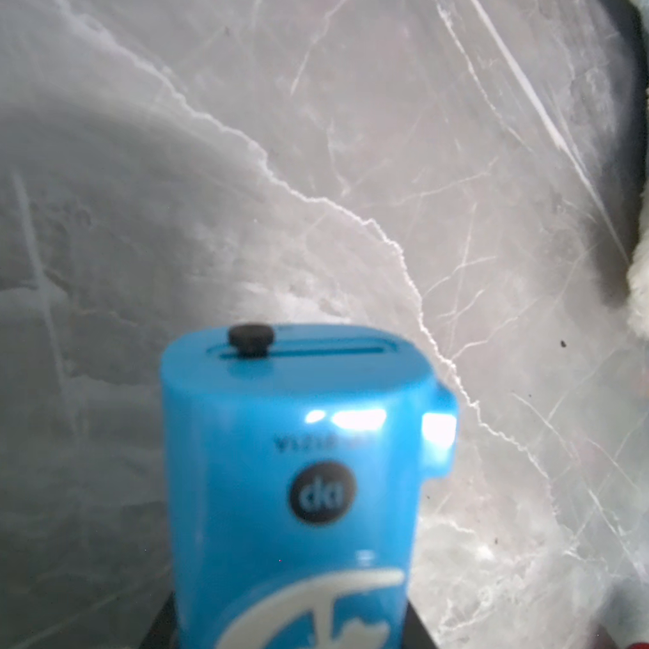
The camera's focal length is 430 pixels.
Depth aside, aligning with the blue flashlight needs a move of 0.000 metres right and 0.049 metres up.
